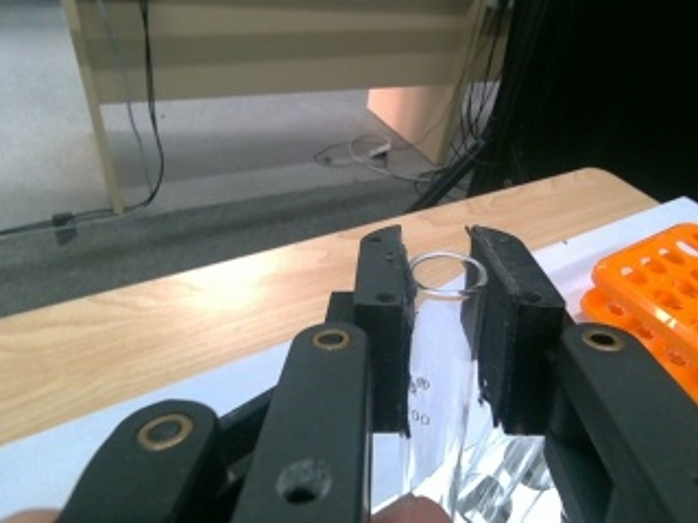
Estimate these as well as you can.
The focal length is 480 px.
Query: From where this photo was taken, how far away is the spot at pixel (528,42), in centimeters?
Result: 119.5 cm
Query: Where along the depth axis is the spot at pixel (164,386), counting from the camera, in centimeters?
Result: 26.7 cm
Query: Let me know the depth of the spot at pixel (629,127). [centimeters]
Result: 111.8 cm
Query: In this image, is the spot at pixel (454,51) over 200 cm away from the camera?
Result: No
